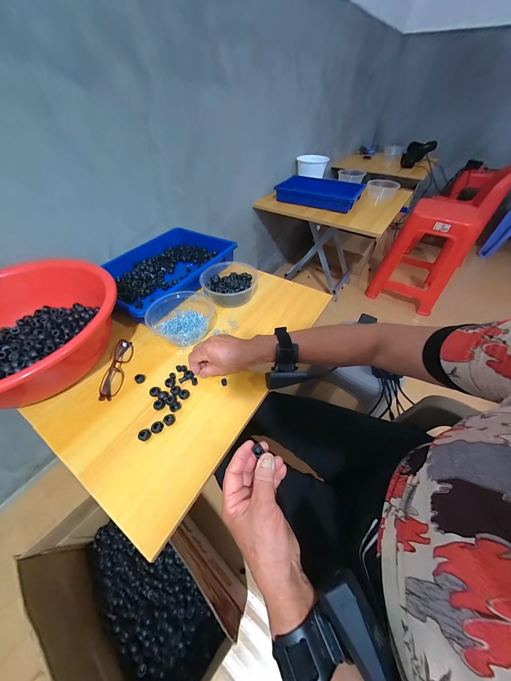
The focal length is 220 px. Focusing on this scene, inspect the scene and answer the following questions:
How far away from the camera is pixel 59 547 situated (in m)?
0.495

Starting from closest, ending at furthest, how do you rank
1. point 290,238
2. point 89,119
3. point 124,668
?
1. point 124,668
2. point 89,119
3. point 290,238

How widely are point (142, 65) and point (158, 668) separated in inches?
50.70

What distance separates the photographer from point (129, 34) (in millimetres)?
494

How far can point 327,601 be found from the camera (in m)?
0.197

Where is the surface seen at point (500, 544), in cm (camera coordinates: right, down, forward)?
(16.3, 13.5, 14.9)

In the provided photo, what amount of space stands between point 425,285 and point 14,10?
1.808 m

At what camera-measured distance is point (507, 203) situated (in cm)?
157.8

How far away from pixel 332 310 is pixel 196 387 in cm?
115.5

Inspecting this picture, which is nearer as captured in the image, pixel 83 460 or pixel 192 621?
pixel 83 460

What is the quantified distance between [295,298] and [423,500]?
1.586 feet

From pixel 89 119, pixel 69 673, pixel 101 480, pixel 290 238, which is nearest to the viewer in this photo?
pixel 101 480

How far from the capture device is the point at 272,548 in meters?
0.221

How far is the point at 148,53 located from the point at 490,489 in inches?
38.79

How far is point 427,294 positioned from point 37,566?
169.8cm

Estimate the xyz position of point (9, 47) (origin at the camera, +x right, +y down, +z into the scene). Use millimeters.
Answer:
(-426, -508, 389)

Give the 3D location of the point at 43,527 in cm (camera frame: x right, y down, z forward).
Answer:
(-64.6, 57.1, 68.6)

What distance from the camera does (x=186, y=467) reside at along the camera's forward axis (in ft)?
1.081

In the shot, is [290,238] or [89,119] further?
[290,238]

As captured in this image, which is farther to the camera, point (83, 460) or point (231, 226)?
point (231, 226)

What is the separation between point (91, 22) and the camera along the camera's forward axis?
17.81 inches

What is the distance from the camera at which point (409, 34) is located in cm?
141.7

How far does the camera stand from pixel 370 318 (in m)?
0.751
